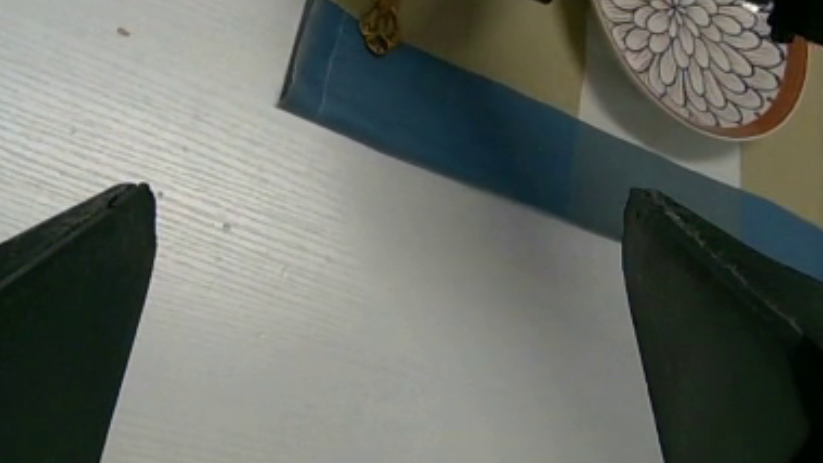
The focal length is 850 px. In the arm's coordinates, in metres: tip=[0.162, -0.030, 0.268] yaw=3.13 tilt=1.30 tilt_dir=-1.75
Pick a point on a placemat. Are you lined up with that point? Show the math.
Placemat: at (505, 96)
Where the gripper would land if lowered straight down: (86, 335)
Error right in the picture ≈ 0.213 m
Error up in the picture ≈ 0.149 m
Picture right, in the arm's axes = (cos(yaw), sin(yaw)) = (cos(3.13), sin(3.13)) = (-1.000, 0.012)
Picture up, in the arm's axes = (-sin(yaw), cos(yaw)) = (-0.012, -1.000)
Move = error right × picture right + error up × picture up = 0.213 × (-1.000, 0.012) + 0.149 × (-0.012, -1.000) = (-0.215, -0.146) m
Goal = tip + move = (0.162, -0.030) + (-0.215, -0.146) = (-0.053, -0.176) m
Length of the move = √((-0.215)² + (-0.146)²) = 0.260 m
Lined up (within 0.02 m)? 0.260 ≥ 0.02, so no
